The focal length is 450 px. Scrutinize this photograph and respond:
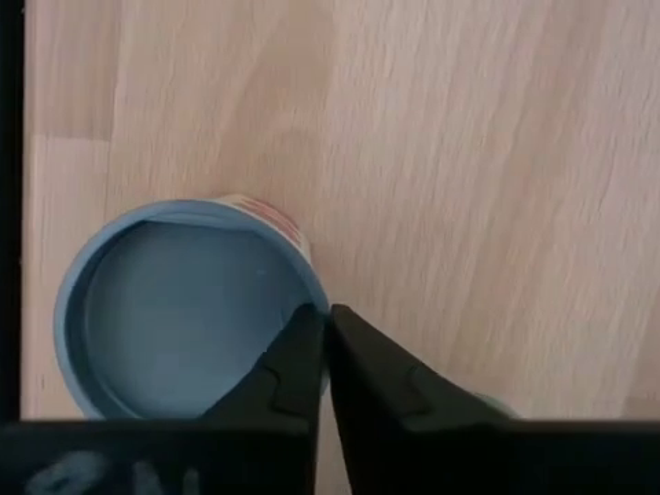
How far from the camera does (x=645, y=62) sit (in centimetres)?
15.2

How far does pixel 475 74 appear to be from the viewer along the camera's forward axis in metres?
0.148

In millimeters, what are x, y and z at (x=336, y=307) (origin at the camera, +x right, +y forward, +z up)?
(1, 101, -13)

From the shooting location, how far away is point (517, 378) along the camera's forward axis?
16.7cm

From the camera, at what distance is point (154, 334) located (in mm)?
109

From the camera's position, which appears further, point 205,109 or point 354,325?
point 205,109

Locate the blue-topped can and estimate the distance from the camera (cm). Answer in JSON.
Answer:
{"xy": [186, 308], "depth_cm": 10.9}

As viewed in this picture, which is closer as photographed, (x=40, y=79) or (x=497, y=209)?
(x=497, y=209)

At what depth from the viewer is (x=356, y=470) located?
3.18 inches

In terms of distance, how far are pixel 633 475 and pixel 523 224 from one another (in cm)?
12.9

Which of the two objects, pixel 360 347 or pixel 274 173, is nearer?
pixel 360 347

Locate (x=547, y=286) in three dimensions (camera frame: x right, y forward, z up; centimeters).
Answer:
(7.5, 16.2, -1.4)

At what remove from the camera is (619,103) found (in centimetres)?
15.4

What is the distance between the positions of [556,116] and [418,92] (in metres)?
0.046

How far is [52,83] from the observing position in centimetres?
18.4

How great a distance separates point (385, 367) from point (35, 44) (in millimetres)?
207

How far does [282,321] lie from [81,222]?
0.133 meters

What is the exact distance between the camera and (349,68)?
5.72 inches
